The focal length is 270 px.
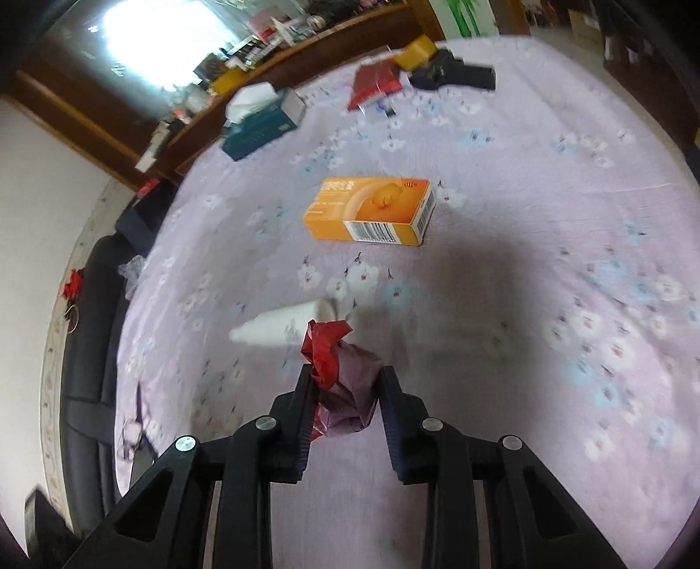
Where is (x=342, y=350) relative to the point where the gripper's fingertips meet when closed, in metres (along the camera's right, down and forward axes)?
(-0.002, -0.015, -0.012)

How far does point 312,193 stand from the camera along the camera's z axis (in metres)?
0.270

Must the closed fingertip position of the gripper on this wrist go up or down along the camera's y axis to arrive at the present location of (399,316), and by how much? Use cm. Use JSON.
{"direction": "up", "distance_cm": 2.8}

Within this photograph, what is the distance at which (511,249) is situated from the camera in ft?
0.496

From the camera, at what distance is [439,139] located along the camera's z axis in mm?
214

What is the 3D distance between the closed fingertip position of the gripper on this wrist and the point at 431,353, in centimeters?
5.9

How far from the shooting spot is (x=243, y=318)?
25.1 centimetres

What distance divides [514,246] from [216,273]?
31.4 centimetres

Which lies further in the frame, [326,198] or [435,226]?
[326,198]

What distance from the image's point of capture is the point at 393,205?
0.587ft

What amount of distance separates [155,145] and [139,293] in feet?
2.406

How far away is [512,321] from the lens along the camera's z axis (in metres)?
0.137

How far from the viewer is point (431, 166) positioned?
20.7 centimetres

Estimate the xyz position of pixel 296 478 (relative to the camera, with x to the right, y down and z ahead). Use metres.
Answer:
(-0.014, 0.052, 0.067)

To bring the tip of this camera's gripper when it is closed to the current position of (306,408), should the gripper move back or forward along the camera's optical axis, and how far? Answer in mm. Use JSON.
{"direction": "back", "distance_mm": 35}

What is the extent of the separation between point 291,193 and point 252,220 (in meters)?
0.061

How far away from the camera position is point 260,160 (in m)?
0.370

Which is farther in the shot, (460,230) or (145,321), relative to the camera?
(145,321)

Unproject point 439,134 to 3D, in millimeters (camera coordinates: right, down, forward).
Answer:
(93, -168, 218)

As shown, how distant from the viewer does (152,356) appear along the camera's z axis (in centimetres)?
33.8

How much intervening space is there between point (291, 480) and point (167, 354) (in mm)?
338

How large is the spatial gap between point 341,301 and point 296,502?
16.0 centimetres

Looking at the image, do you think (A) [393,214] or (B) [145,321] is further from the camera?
(B) [145,321]

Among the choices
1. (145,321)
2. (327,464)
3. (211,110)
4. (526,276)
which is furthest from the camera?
(211,110)

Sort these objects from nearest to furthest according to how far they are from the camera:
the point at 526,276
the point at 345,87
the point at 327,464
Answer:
the point at 526,276 < the point at 327,464 < the point at 345,87

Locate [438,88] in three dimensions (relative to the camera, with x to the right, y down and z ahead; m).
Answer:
(0.118, -0.272, 0.244)

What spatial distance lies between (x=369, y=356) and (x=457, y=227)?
118mm
